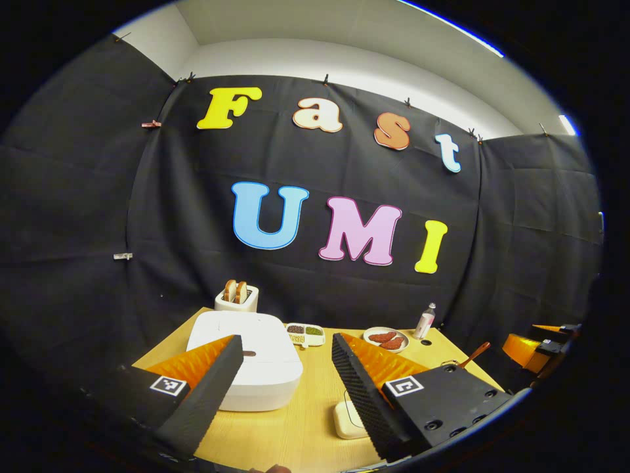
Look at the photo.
Prompt: Give me the depth of point x=173, y=385. Report lengths in m. Roughly is fine. Tell me briefly.
Response: From where the picture was taken, point x=173, y=385 is about 0.05 m away.

Prompt: Estimate depth: point x=110, y=247. Report lengths in m. Roughly is fine. Tell me briefly.
Response: The estimated depth of point x=110, y=247 from the camera is 0.58 m.

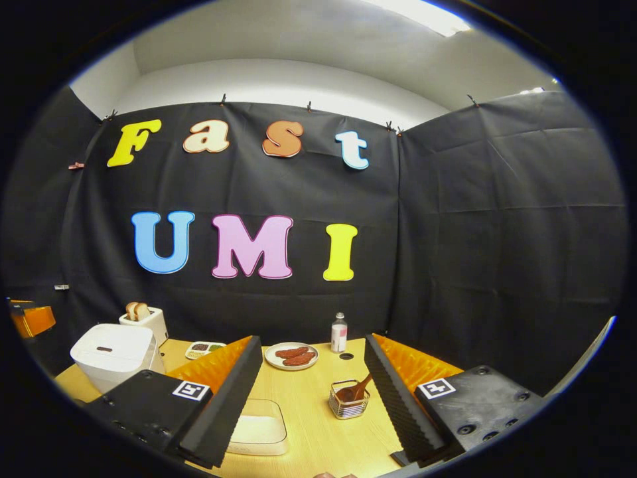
Prompt: Give me the depth of point x=158, y=303. Report lengths in m. Roughly is fine. Tell me briefly.
Response: From where the picture was taken, point x=158, y=303 is about 0.73 m away.

Prompt: Estimate depth: point x=331, y=255. Report lengths in m. Roughly is fine. Tell me briefly.
Response: The estimated depth of point x=331, y=255 from the camera is 1.05 m.

